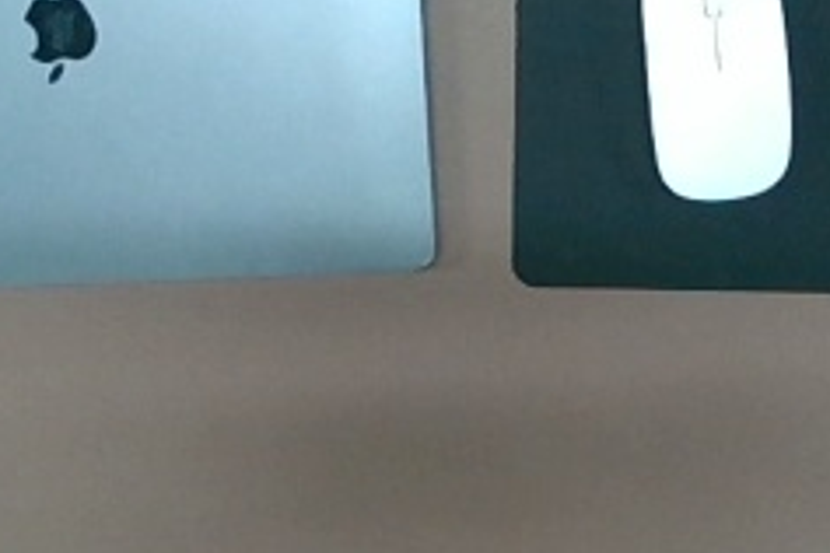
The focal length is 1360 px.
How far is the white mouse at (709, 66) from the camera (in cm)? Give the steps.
Actual size: about 5.7 cm
Opposite edges: (650, 72), (786, 60)
Size in pixels = sqrt((786 - 650)^2 + (72 - 60)^2) = 137 px
Distance from the camera = focal length * actual size / size in pixels = 1360 * 5.7 / 137 = 56.6 cm
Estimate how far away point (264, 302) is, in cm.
60.2
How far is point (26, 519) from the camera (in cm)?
62.0
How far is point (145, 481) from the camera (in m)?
0.61
